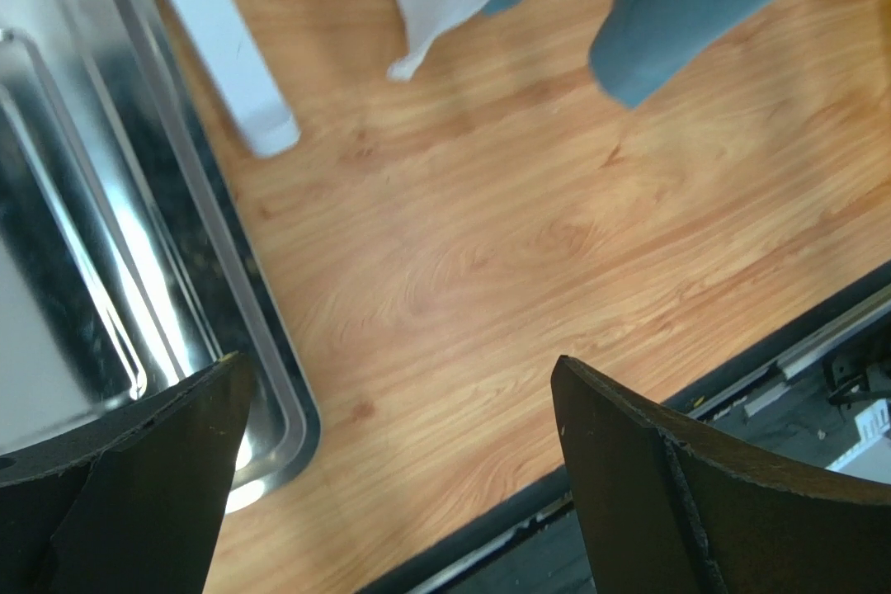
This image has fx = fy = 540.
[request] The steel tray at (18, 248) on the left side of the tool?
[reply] yep
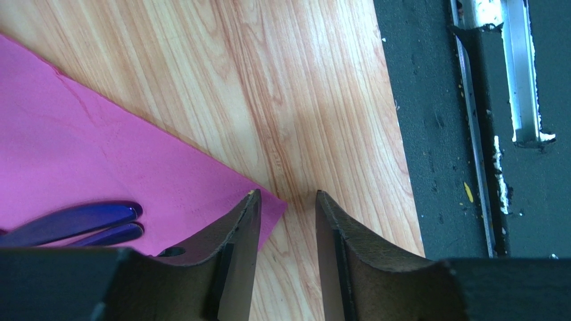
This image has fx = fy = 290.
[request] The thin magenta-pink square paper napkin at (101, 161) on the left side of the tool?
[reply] yep
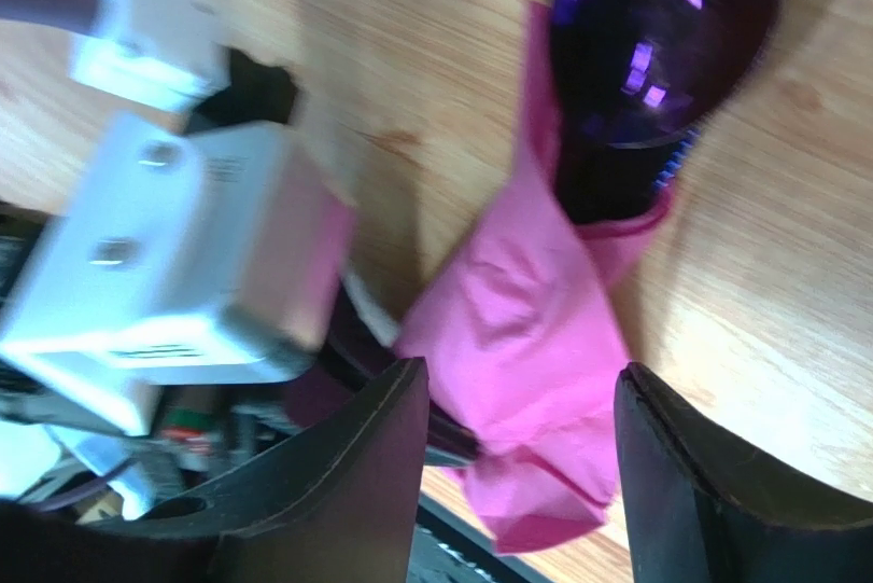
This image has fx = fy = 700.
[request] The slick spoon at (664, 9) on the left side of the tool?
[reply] nope
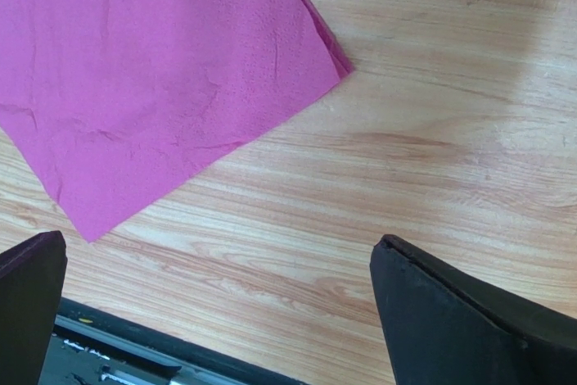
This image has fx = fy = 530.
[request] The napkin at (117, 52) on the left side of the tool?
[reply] yep
